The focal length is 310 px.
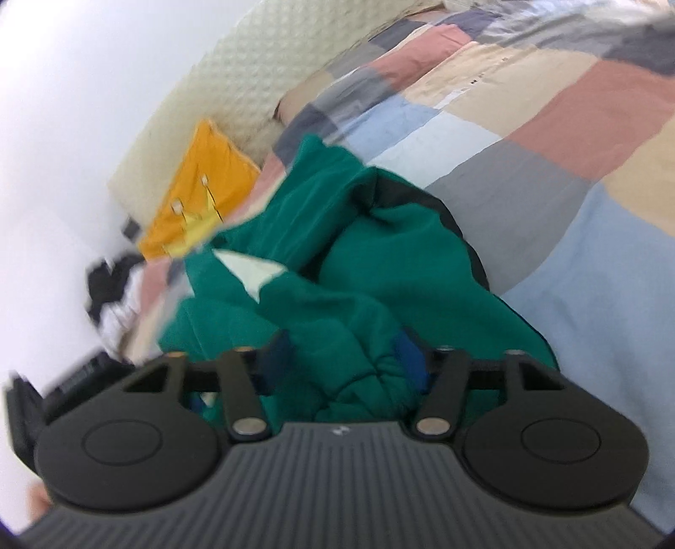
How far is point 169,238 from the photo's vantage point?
3.384ft

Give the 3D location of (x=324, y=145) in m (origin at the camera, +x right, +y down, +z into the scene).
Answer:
(-0.027, -0.168, 0.445)

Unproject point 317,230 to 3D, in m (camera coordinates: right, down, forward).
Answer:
(-0.026, -0.029, 0.325)

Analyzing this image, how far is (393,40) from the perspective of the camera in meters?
0.757

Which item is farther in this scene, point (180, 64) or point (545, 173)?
point (180, 64)

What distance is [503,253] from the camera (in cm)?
21.7

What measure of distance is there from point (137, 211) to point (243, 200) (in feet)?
2.109

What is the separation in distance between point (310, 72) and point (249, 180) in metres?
0.432

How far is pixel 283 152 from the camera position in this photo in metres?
0.761

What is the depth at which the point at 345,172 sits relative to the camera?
367 millimetres

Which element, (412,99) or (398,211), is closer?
(398,211)

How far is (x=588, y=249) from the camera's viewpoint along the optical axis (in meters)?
0.158

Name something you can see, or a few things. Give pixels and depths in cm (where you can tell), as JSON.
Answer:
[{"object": "gathered cuff", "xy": [363, 372]}, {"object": "patchwork quilt", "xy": [590, 262], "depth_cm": 15.2}]

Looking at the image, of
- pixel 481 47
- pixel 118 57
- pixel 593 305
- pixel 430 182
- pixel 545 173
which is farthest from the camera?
pixel 118 57

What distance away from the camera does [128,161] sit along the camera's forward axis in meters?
1.041

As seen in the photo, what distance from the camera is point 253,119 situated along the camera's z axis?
3.265 ft

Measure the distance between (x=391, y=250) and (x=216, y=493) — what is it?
195 millimetres

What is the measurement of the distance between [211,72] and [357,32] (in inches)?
21.11
